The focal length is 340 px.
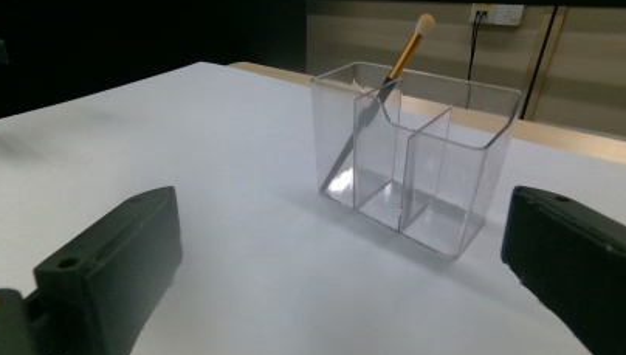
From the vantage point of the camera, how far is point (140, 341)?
0.186m

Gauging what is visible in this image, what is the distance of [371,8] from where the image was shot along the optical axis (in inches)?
60.30

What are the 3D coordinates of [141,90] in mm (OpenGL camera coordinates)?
(-288, 146, -561)

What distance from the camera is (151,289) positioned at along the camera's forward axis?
68 millimetres

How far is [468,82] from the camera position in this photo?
220 millimetres

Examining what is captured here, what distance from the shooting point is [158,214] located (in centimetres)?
6.9

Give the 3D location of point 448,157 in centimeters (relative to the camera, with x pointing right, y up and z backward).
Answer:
(7.7, 1.1, -19.2)

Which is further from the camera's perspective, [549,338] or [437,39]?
[437,39]

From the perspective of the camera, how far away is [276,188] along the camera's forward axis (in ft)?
1.001

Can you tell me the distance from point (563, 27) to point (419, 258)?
1.356 metres

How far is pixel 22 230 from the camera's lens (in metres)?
0.273

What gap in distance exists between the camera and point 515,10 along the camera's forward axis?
119.3 cm

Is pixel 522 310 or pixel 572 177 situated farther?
pixel 572 177

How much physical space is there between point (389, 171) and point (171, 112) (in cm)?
36.4

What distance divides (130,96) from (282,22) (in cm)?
92.5

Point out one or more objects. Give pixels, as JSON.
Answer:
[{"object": "clear three-compartment holder", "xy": [414, 160]}]

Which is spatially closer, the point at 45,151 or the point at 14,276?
the point at 14,276

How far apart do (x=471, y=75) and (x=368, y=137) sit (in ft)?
4.578
